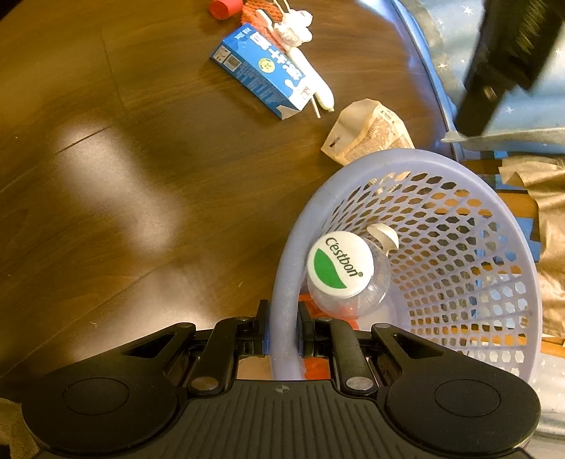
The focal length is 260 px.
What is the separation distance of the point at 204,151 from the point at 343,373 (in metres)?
0.235

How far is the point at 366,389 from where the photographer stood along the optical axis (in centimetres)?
5.3

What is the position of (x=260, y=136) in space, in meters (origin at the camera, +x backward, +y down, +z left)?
(-0.273, -0.119, 0.021)

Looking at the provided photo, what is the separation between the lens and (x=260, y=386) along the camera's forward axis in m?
0.056

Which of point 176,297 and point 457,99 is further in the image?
point 457,99

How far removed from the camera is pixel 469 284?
0.197m

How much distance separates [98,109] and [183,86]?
90 millimetres

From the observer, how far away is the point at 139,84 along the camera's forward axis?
19.5 cm

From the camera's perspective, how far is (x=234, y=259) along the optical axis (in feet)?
0.856

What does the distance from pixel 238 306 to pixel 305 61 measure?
31.5cm

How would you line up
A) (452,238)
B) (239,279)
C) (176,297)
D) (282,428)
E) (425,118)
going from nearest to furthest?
(282,428), (452,238), (176,297), (239,279), (425,118)

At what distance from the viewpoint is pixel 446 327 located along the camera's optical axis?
0.705ft

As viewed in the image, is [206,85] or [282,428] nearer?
[282,428]

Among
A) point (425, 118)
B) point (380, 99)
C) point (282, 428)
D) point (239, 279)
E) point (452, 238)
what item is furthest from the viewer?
point (425, 118)

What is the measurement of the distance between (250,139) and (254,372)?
25.9 cm

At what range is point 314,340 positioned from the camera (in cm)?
8.6

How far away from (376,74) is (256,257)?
1.397ft

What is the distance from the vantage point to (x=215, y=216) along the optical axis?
24.8cm

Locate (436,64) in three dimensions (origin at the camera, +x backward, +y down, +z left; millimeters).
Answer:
(-490, -488, -424)

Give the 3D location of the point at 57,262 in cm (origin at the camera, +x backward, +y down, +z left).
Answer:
(-16.4, 1.5, 18.9)

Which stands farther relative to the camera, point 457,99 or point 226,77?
point 457,99

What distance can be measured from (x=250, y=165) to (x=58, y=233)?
0.665 ft

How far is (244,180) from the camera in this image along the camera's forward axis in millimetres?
265
